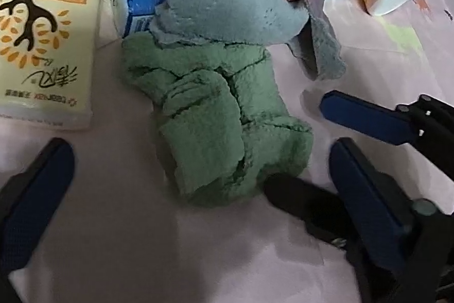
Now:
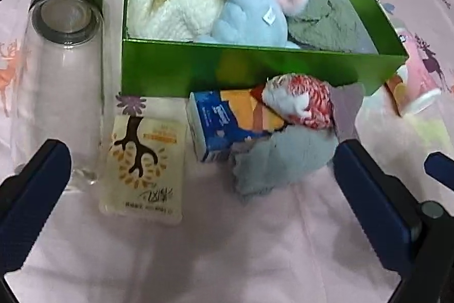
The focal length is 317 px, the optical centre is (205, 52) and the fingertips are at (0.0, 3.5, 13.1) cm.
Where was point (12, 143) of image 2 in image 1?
out of view
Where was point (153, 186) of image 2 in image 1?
[48, 63]
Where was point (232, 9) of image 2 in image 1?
out of view
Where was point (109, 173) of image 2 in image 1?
out of view
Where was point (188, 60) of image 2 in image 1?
out of view
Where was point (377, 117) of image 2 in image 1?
[344, 9]
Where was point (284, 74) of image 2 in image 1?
out of view
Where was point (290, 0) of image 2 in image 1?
out of view
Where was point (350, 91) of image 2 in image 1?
out of view
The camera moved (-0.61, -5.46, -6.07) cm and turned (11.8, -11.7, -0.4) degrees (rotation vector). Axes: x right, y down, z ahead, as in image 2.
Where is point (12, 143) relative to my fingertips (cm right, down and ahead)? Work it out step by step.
Match in image 1: out of view, so can't triangulate
Depth ≈ 19.2 cm
Right of the camera ≈ -14.1 cm
Down from the camera ≈ 6.6 cm
Offset = (right, down, depth) - fingertips = (-14.1, 6.6, 19.2) - (0.0, 3.5, 13.1) = (-14.1, 3.1, 6.1) cm
Is that point where the fingertips would close? no
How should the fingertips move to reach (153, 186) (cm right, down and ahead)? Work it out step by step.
Match in image 1: (48, 63)
Lens distortion: too large to triangulate
Depth ≈ 18.4 cm
Right of the camera ≈ -3.3 cm
Down from the camera ≈ 8.3 cm
Offset = (right, down, depth) - fingertips = (-3.3, 8.3, 18.4) - (0.0, 3.5, 13.1) = (-3.3, 4.8, 5.3) cm
Is that point where the fingertips would close? no
